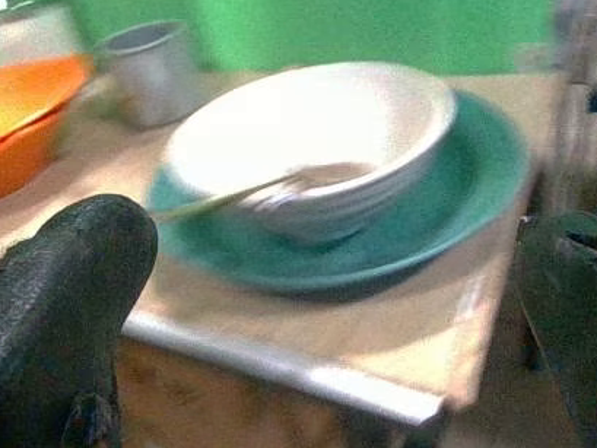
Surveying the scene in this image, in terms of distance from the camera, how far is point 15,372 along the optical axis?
0.061 m

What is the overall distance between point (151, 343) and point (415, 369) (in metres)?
0.144

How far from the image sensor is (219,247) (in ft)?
1.138

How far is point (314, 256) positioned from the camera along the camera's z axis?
33.3cm

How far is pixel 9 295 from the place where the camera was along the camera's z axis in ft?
0.221

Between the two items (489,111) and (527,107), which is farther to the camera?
(527,107)

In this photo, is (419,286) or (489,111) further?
(489,111)

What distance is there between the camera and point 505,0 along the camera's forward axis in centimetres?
46.4

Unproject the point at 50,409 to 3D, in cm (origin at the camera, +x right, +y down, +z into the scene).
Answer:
(-2.8, 2.1, 6.7)

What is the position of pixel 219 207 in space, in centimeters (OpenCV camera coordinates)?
(-3.9, -0.8, 29.5)

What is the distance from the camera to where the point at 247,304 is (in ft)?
1.074

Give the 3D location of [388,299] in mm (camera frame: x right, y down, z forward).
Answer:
(47, 39, 311)

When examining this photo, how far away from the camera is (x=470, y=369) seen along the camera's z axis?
0.273 metres

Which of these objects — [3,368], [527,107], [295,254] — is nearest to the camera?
[3,368]

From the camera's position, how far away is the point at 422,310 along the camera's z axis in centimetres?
30.3

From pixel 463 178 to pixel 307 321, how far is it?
130 millimetres

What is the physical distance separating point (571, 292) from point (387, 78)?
304 millimetres

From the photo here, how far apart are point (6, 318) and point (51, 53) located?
683 mm

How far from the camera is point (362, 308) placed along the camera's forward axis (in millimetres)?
310

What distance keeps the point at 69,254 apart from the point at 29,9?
2.197ft

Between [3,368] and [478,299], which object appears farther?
[478,299]

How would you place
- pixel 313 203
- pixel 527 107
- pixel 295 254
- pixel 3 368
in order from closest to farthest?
pixel 3 368
pixel 313 203
pixel 295 254
pixel 527 107

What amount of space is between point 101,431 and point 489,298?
0.255 m
